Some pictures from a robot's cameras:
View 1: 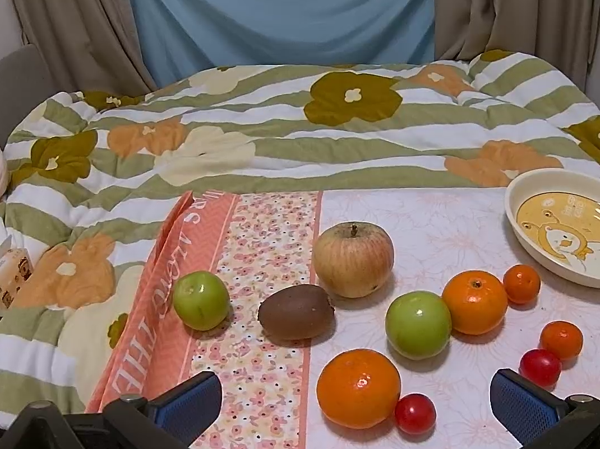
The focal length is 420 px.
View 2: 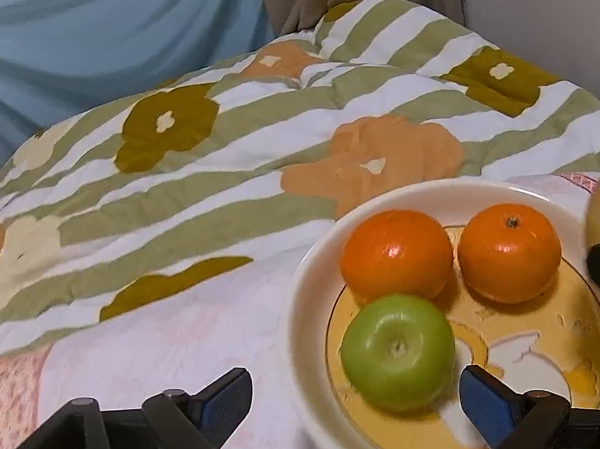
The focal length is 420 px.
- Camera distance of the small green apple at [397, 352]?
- about 17.7 cm
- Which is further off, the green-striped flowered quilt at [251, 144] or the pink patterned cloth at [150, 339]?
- the green-striped flowered quilt
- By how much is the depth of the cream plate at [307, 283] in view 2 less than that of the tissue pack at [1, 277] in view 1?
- 35.7 cm
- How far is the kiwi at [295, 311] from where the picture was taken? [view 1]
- about 34.8 cm
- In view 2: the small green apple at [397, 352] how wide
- about 5.3 cm
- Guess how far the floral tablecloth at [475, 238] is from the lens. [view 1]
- about 44.7 cm
